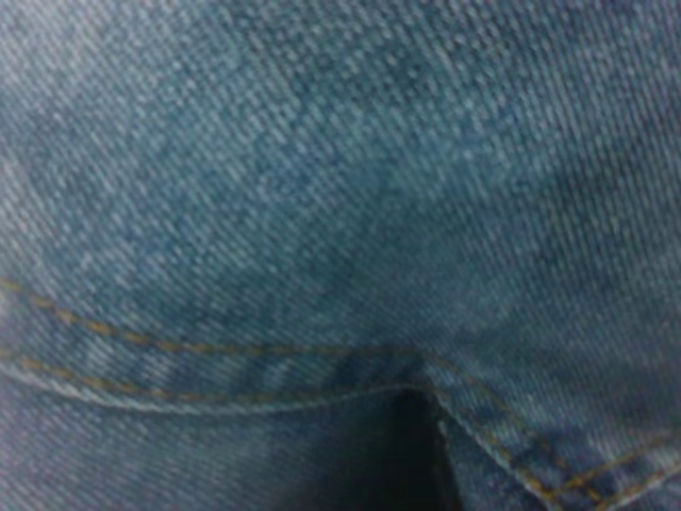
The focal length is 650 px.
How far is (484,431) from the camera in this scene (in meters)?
0.091

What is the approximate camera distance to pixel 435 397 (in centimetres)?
9.1

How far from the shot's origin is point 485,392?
92 mm
